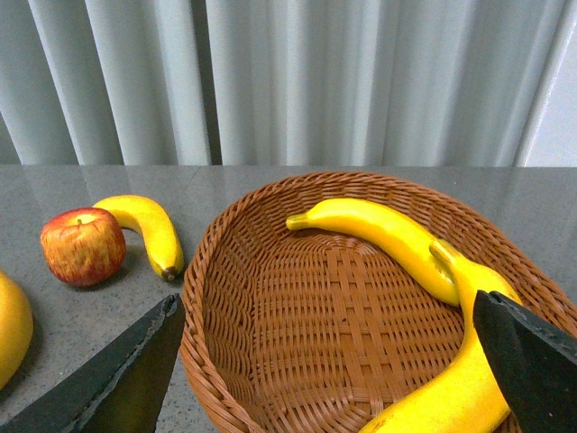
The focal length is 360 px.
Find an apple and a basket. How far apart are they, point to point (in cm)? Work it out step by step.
Apple: at (83, 243), depth ≈ 31.2 cm
Basket: at (311, 333), depth ≈ 27.6 cm
Offset in the image plane ≈ 20.8 cm
Depth offset = 31.2 − 27.6 = 3.6 cm
Total distance = √(offset in the image plane² + depth offset²) = √(20.8² + 3.6²) = 21.1 cm
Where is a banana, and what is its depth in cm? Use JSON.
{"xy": [139, 214], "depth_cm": 39.5}
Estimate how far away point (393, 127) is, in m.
0.626
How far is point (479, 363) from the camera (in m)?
0.199
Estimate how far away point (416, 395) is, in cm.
19.0
